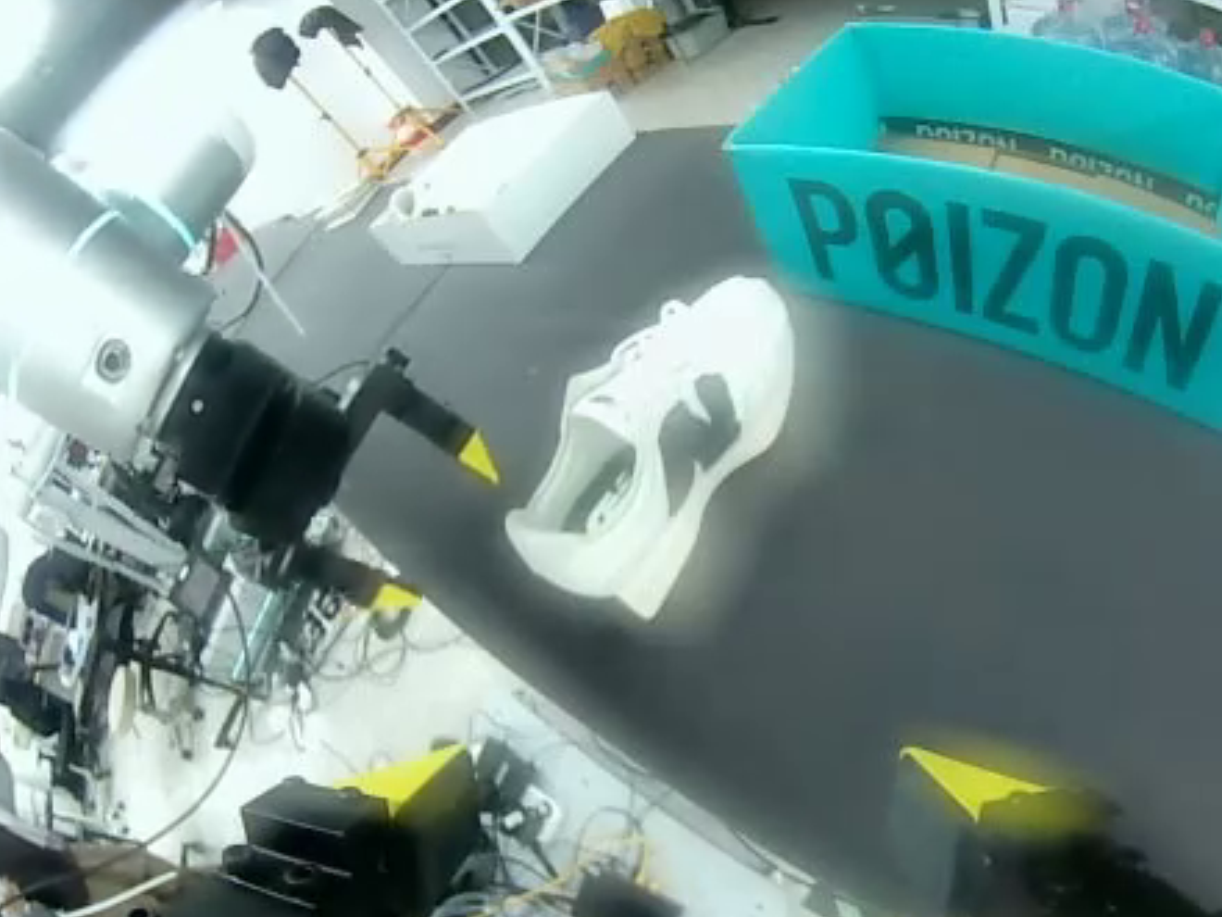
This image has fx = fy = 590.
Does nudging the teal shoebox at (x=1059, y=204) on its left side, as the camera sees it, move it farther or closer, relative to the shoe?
farther
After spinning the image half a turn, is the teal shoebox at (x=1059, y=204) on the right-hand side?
no
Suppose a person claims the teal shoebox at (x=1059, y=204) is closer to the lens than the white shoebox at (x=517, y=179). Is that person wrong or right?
right
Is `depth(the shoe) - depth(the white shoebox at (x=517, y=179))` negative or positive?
negative
